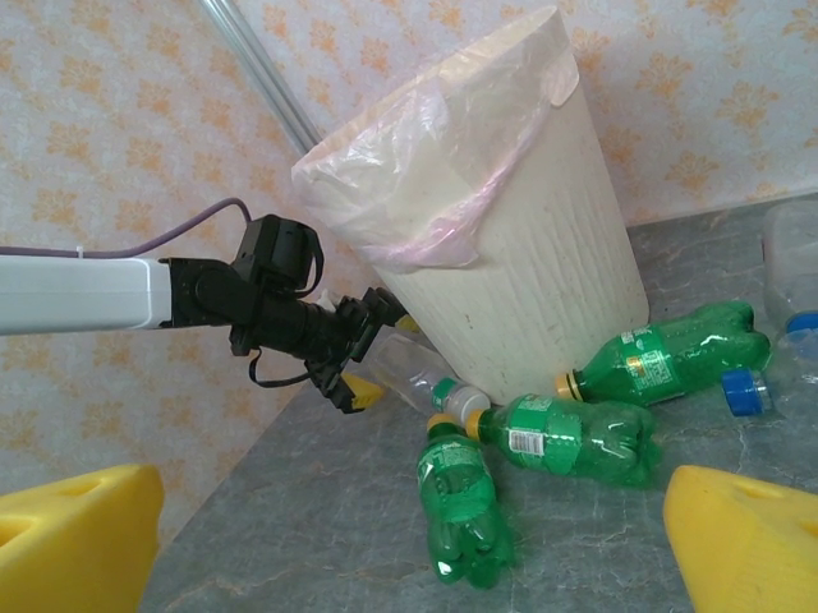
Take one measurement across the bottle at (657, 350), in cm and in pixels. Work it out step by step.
True size: about 5.8 cm
Endpoints: (649, 325), (673, 396)
Size in pixels = sqrt((673 - 649)^2 + (396 - 325)^2) = 75 px
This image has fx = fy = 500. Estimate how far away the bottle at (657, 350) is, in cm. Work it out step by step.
Distance from the camera = focal length * true size / size in pixels = 500 * 5.8 / 75 = 38.7 cm
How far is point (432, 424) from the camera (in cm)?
47.4
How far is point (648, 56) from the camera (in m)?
0.562
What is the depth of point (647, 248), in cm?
60.1
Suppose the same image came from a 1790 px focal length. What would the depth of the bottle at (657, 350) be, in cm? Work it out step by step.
Distance from the camera = focal length * true size / size in pixels = 1790 * 5.8 / 75 = 138.4 cm
